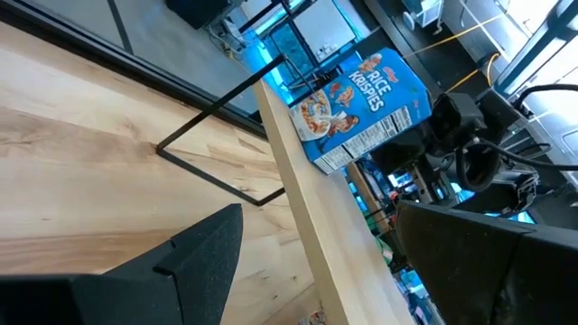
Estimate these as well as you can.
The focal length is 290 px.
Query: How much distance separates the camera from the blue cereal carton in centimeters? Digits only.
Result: 25.6
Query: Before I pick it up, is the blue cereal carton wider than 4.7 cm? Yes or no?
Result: Yes
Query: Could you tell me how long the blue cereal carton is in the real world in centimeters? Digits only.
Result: 11.6
